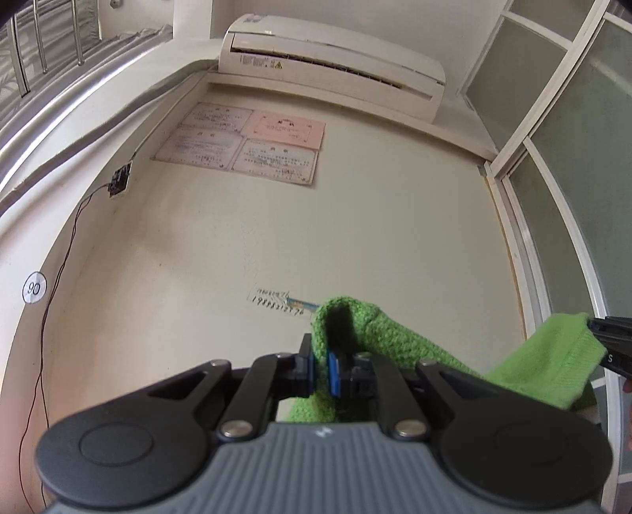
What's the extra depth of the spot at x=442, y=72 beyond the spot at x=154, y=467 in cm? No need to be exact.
101 cm

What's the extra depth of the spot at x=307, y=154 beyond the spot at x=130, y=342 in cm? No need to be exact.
44 cm

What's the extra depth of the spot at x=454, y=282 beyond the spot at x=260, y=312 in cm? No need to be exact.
18 cm

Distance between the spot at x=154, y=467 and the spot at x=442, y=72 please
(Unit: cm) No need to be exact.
149 cm

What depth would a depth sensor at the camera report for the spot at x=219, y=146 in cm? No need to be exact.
92 cm

